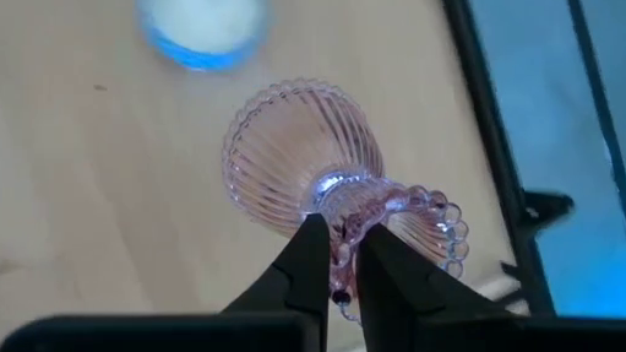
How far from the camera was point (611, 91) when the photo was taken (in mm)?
1642

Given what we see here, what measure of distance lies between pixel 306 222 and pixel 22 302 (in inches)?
13.31

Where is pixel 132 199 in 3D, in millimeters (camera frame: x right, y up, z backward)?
(-158, -20, -346)

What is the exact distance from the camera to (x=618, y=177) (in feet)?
5.489

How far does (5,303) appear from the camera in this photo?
32.0 cm

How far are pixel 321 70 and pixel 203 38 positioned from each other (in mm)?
218

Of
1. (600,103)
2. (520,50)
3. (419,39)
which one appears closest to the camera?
(419,39)

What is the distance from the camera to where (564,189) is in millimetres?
1590

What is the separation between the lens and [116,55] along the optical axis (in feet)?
1.104

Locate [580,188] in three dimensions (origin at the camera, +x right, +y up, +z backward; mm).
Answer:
(1077, -49, -1613)

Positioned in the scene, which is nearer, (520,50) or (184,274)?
(184,274)

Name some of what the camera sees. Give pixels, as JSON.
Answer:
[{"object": "pink glass candle stick holder", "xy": [326, 180]}]

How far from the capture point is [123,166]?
13.47 inches

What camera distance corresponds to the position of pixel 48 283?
329 mm

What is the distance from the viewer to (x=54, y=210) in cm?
32.8

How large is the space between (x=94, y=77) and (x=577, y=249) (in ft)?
6.055

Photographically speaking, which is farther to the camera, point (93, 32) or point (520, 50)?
point (520, 50)

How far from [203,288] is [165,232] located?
0.206 feet
